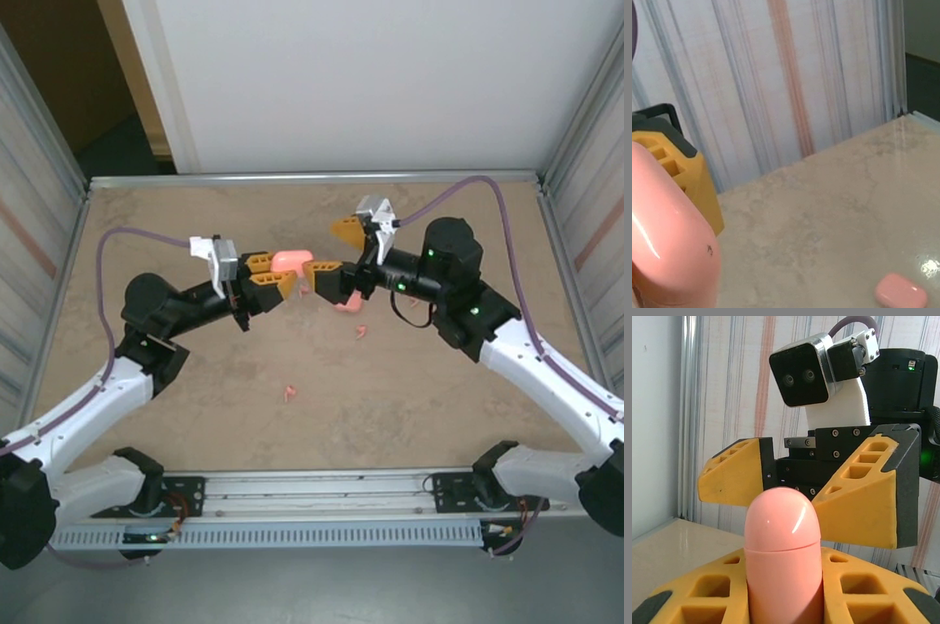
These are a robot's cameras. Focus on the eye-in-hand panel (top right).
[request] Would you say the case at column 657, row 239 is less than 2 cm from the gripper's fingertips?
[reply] No
